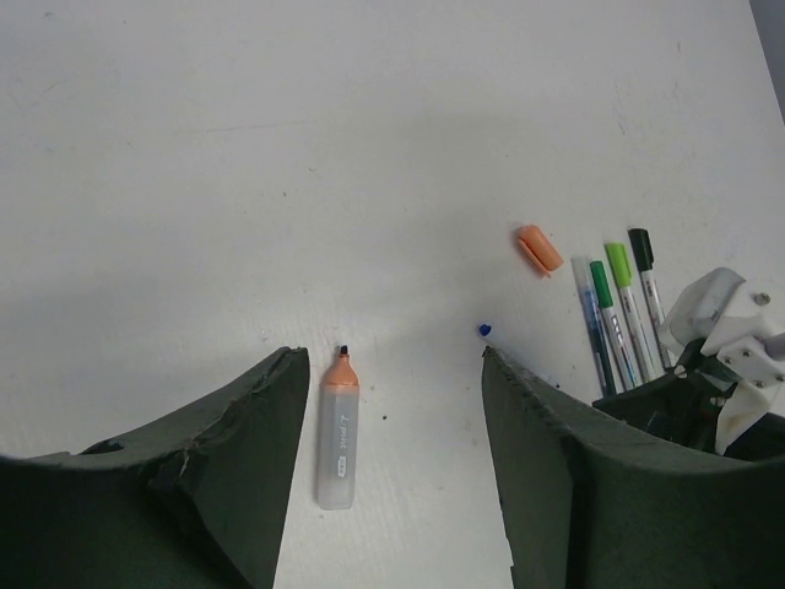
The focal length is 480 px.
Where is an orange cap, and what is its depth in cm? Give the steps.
Position in the image: (532, 239)
Edges: (522, 227), (554, 269)
Size in pixels = √((554 - 522)² + (269 - 227)²) = 53 px
Real size ≈ 4.3 cm
Depth = focal length · real size / size in pixels = 480 · 4.3 / 53 = 38.9 cm
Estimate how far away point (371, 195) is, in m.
0.350
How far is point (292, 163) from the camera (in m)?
0.329
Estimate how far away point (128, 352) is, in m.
0.276
